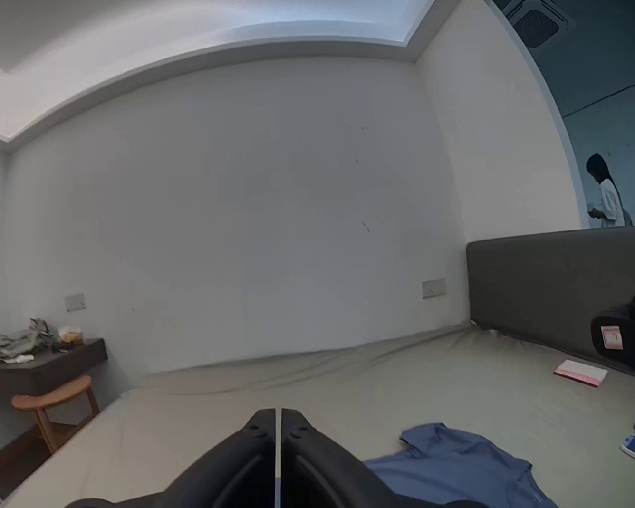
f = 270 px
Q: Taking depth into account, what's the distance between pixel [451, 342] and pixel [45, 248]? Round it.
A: 253 centimetres
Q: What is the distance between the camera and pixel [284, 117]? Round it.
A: 147 centimetres
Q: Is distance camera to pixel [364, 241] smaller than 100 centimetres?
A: no
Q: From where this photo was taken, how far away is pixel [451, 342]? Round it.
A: 126 centimetres
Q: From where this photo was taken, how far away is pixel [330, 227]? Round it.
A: 147 centimetres
